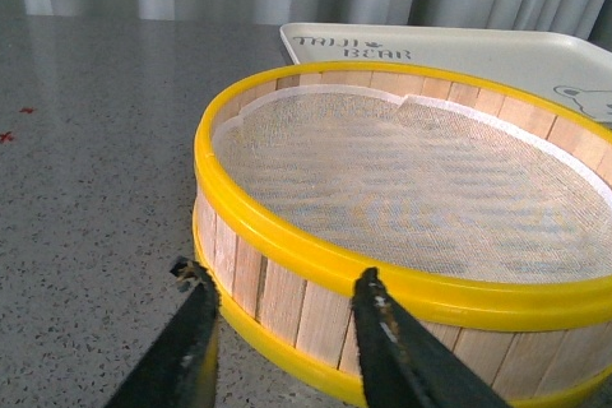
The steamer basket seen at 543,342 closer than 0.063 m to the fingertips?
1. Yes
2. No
2
